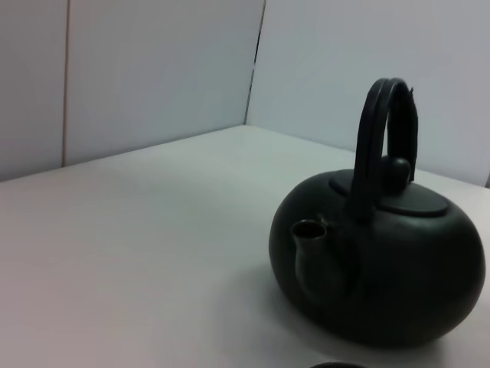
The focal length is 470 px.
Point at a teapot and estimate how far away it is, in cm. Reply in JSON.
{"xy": [383, 268], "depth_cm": 25.0}
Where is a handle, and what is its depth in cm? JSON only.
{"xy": [374, 145], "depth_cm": 25.3}
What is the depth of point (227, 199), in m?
0.480
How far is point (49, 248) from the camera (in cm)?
33.7
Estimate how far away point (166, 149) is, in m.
0.614
